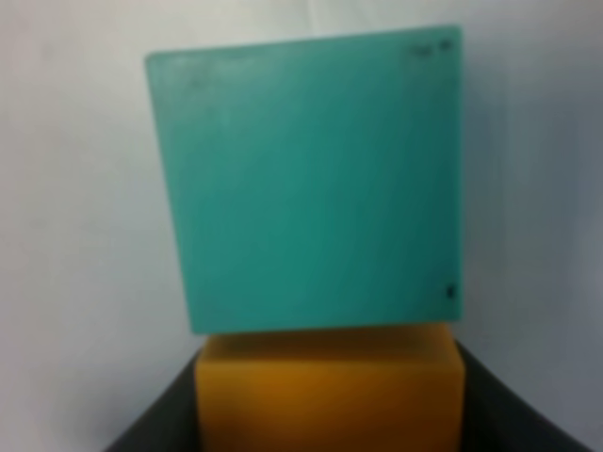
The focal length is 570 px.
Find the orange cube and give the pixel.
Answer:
[330, 386]

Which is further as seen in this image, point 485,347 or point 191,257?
point 485,347

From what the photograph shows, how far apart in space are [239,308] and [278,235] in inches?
0.53

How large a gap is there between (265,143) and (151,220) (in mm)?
46

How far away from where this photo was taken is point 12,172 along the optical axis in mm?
114

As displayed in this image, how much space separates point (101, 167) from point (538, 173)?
0.282 feet

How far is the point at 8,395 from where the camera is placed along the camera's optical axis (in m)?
0.129

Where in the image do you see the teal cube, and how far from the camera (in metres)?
(311, 180), 0.083 metres

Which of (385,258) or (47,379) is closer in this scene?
(385,258)

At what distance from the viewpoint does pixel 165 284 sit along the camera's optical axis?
0.121m

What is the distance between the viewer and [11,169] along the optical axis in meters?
0.114

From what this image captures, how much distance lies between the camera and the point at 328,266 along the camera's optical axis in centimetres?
8.6

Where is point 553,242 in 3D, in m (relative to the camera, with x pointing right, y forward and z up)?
(0.050, 0.116, -0.003)

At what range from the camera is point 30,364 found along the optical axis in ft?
0.414

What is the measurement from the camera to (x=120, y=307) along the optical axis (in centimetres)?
12.2

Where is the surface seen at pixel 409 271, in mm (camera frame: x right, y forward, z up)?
(16, 86, -7)

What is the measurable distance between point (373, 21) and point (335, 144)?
3.7 centimetres

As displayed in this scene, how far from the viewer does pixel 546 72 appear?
4.18 inches
